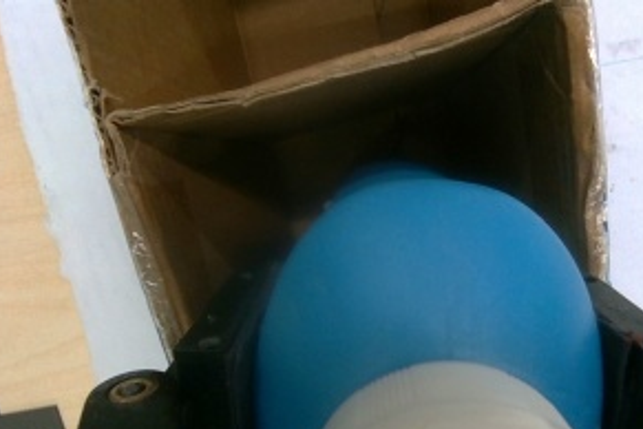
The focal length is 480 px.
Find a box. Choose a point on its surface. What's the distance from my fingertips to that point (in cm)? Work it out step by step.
Where the fingertips would meet: at (403, 298), depth ≈ 11.4 cm
Box: at (257, 93), depth ≈ 9.6 cm
Ahead = object depth − fingertip depth = 9.6 − 11.4 = -1.8 cm
Right of the fingertips ≈ -3.1 cm
Down from the fingertips ≈ -4.2 cm
Total distance = √(ahead² + right² + down²) = √((-1.8)² + (-3.1)² + (-4.2)²) = 5.5 cm
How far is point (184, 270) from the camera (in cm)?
11.9
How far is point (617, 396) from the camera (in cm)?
7.6
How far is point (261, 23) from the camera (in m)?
0.246
